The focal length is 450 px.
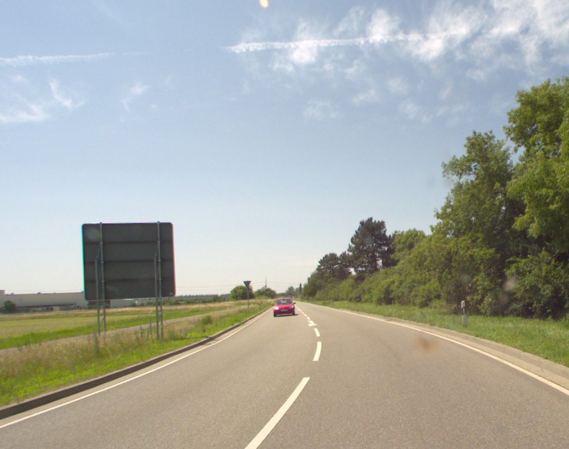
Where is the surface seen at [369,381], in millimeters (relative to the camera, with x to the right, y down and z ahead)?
(1399, 2588, 7277)

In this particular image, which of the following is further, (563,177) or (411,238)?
(411,238)

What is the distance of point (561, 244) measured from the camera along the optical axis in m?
13.6

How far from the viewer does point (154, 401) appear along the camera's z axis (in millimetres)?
7740

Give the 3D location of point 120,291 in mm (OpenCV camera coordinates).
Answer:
(-6142, 2762, 20373)

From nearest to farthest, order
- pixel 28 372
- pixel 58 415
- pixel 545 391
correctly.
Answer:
1. pixel 545 391
2. pixel 58 415
3. pixel 28 372

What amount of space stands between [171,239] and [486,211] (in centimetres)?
1536

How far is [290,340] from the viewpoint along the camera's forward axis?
15.5 metres

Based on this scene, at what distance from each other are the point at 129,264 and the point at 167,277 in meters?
1.54

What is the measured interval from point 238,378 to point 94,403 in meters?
2.25

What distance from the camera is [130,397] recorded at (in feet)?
27.4

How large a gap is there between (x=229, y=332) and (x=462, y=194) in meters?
13.9

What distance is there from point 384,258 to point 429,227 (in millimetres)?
46108

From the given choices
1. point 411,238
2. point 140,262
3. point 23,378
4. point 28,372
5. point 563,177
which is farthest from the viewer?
point 411,238

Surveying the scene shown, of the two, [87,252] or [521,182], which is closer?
[521,182]

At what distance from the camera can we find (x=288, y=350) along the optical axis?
12.9m

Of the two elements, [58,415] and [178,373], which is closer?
[58,415]

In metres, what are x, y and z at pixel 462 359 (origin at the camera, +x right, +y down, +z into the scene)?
(3.73, 2.82, 8.81)

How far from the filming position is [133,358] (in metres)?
13.4

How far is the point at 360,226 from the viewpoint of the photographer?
7064 centimetres

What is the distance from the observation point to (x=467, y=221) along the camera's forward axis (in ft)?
80.1

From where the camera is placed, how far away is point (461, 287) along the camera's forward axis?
2525 cm

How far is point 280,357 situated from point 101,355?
17.8 feet
